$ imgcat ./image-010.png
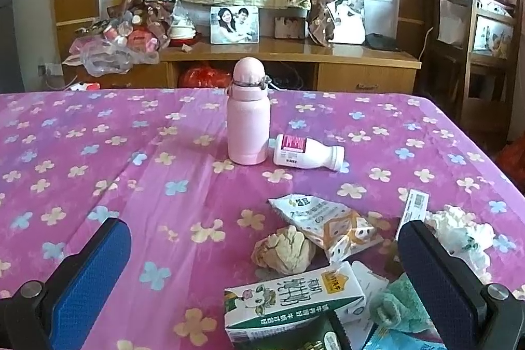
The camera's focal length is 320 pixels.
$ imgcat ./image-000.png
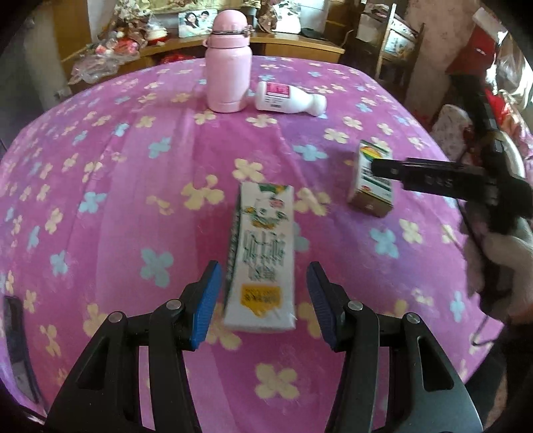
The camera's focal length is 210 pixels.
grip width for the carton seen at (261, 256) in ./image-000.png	4.7 centimeters
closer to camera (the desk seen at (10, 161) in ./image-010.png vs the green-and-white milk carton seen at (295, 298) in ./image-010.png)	the green-and-white milk carton
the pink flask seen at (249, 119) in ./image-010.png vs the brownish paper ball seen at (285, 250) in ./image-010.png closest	the brownish paper ball
